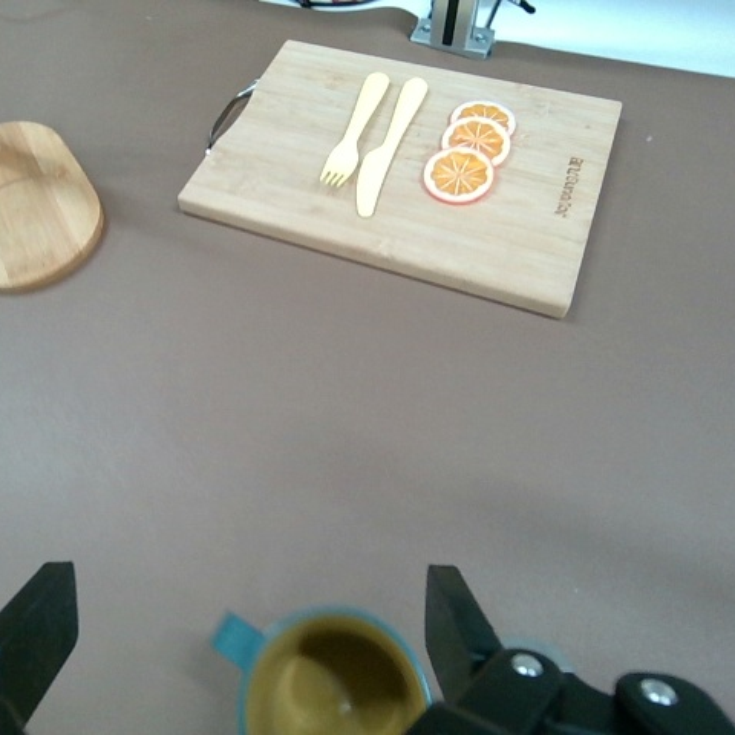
Left or right of the claw is the bamboo cutting board at (509, 248)?
=> Right.
If I want the fingers aimed exactly at the cup at (329, 669), how do I shift them without going forward? Measure in inches.
=> Right: 1in, down: 3in.
In the gripper's camera frame: up or down to point at the bamboo cutting board at (509, 248)?
=> Up.
What's the approach-axis offset to the bamboo cutting board at (509, 248) from the fingertips? Measure in inches.
=> Approximately 12in.
How far past the fingertips, in the pointing direction, is the cup at (329, 669)? Measure in inches.
=> Approximately 4in.
